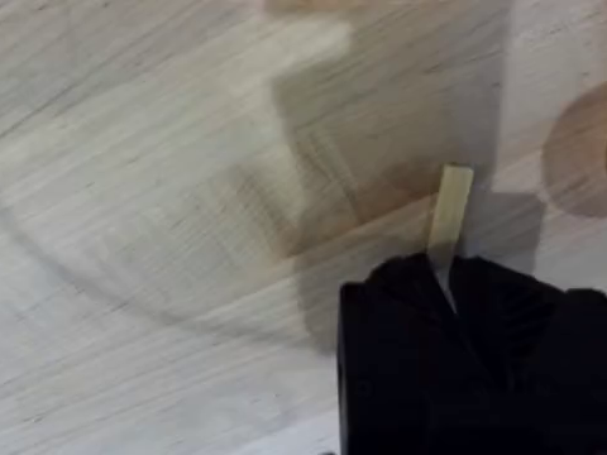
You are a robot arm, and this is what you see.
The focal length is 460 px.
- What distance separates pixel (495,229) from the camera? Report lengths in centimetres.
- ~19.9 centimetres.
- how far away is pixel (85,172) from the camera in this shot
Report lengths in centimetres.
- ~18.6 centimetres.
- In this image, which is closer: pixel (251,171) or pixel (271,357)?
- Pixel (251,171).
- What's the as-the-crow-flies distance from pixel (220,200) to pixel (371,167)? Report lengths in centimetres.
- ~6.3 centimetres.
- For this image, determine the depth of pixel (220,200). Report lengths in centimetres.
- ~19.1 centimetres.
